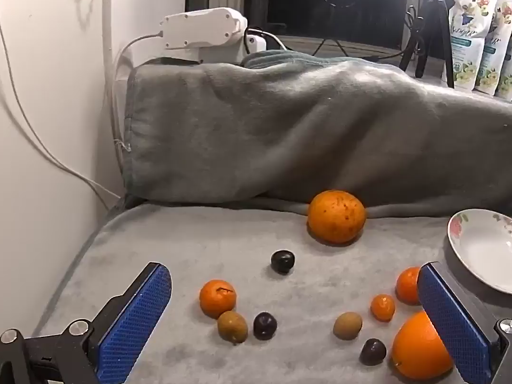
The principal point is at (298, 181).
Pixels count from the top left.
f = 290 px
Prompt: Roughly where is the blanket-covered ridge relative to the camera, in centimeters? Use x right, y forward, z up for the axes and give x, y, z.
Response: (6.8, 36.9, 6.5)

